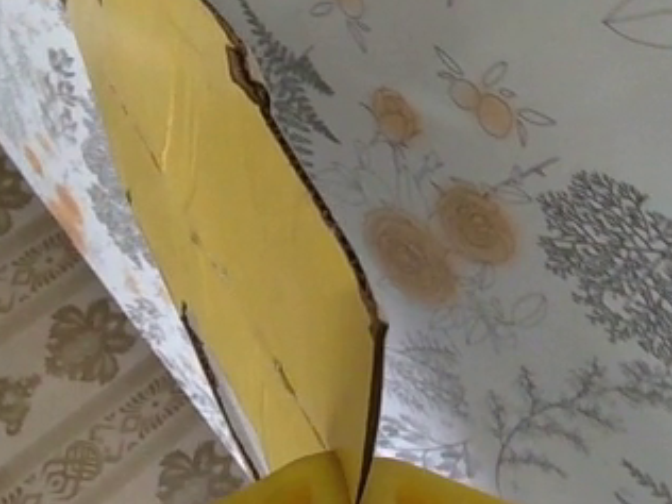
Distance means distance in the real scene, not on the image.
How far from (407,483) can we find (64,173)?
1.526ft

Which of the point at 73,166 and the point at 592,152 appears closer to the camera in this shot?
the point at 592,152

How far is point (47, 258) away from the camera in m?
0.661

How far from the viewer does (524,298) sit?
248 millimetres

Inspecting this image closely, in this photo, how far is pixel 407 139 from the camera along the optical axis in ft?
0.798

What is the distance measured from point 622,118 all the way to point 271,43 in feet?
0.410

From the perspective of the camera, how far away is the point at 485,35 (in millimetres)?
197

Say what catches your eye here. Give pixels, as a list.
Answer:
- sheet (230, 249)

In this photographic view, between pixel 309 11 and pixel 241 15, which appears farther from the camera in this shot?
pixel 241 15

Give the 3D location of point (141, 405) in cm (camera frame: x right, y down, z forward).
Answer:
(-15.2, 11.9, 66.3)

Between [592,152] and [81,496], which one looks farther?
[81,496]

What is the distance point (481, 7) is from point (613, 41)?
0.113ft

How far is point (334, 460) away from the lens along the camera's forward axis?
0.296 feet

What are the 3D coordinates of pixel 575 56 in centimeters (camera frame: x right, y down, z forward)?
(5.3, -4.4, 18.2)

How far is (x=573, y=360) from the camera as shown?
24.8 cm

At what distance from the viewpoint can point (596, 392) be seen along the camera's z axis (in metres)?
0.250

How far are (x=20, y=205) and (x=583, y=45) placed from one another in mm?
571

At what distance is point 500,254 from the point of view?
24.4 cm
